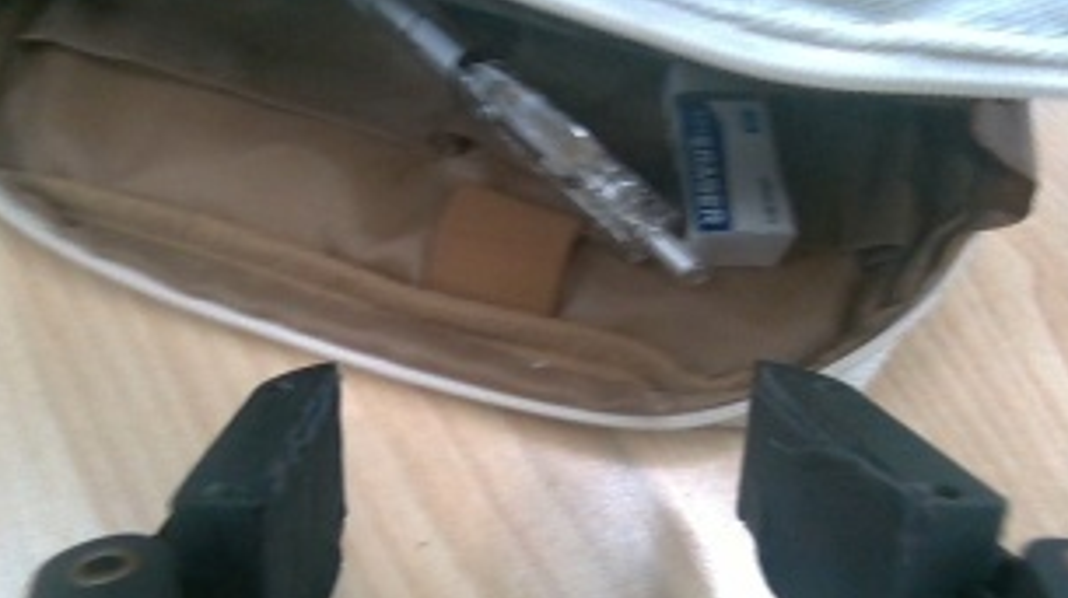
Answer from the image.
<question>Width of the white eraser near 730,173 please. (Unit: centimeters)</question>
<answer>Approximately 1.8 centimetres</answer>
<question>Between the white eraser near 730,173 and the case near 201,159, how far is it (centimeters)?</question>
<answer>Approximately 10.9 centimetres</answer>
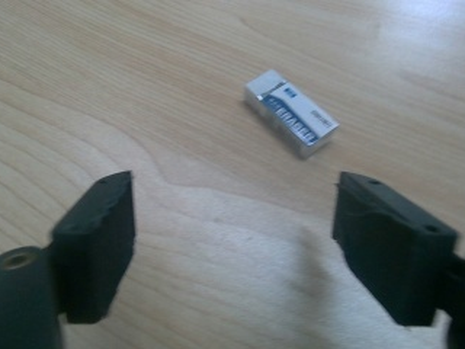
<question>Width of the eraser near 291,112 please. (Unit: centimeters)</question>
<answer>Approximately 1.9 centimetres</answer>
